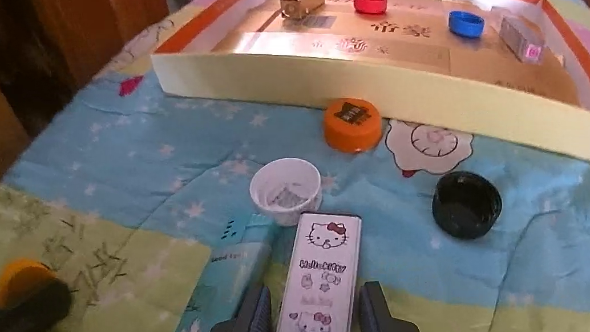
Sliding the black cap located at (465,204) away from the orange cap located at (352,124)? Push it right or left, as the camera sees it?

right

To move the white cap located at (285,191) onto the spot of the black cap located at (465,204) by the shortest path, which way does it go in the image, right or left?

right

